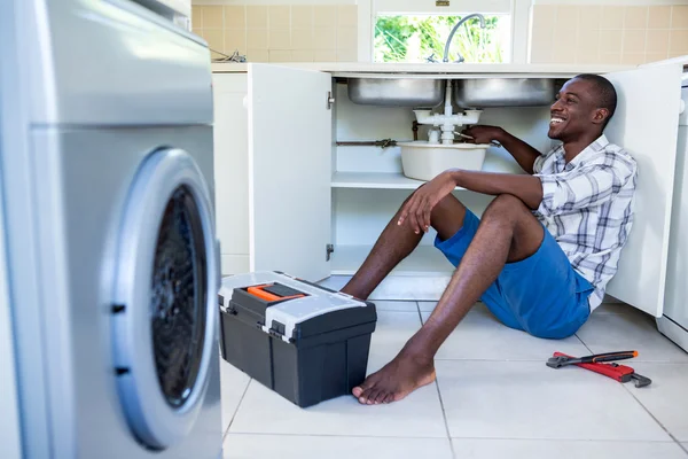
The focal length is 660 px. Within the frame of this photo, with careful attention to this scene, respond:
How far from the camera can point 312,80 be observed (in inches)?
86.7

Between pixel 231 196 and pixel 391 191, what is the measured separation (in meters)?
0.77

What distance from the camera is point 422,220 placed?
66.5 inches

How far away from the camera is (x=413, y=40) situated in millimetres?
3258

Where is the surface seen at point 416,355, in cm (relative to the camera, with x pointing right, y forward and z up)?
(18, 161, -31)

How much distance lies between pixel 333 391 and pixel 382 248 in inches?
22.7

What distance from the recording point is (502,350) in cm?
191

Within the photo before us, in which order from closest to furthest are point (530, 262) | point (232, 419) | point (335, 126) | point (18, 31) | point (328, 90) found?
point (18, 31), point (232, 419), point (530, 262), point (328, 90), point (335, 126)

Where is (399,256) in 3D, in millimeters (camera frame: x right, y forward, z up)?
(171, 2029, -83)

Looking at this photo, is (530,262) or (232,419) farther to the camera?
(530,262)

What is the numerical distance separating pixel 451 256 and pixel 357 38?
5.06 feet

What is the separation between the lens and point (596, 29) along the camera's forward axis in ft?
10.1

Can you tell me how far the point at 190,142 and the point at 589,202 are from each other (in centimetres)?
126

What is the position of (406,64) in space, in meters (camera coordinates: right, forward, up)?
(0.22, 2.30, 0.57)

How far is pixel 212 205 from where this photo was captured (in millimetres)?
1015

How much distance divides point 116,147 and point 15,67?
0.14 m

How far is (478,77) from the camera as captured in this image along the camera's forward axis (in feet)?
7.58

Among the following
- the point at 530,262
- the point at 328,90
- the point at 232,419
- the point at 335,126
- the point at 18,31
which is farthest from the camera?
the point at 335,126

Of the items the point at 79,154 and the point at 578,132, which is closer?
the point at 79,154

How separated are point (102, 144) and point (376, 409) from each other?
1.05 metres

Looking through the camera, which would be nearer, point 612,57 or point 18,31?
point 18,31

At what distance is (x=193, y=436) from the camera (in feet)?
3.03

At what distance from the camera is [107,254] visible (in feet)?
2.17
